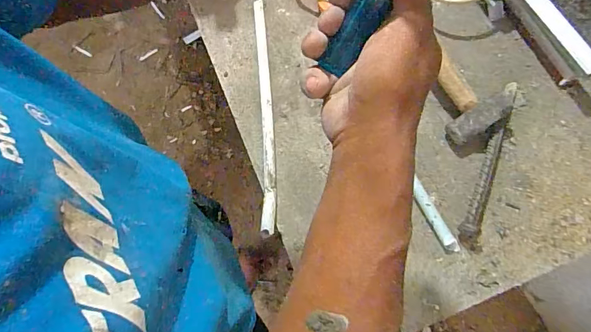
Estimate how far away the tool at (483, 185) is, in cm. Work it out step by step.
Edges: (500, 124), (468, 249)
Actual size parallel to the image plane ≈ 18.1 cm
Apparent size = √((500 - 468)² + (249 - 124)²) = 129 px
Focal length ≈ 400 px
Depth = focal length · actual size / apparent size = 400 · 18.1 / 129 = 56.1 cm
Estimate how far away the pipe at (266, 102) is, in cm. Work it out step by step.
Edges: (261, 0), (269, 234)
Actual size parallel to the image plane ≈ 37.0 cm
Apparent size = √((269 - 261)² + (234 - 0)²) = 234 px
Depth = focal length · actual size / apparent size = 400 · 37.0 / 234 = 63.2 cm
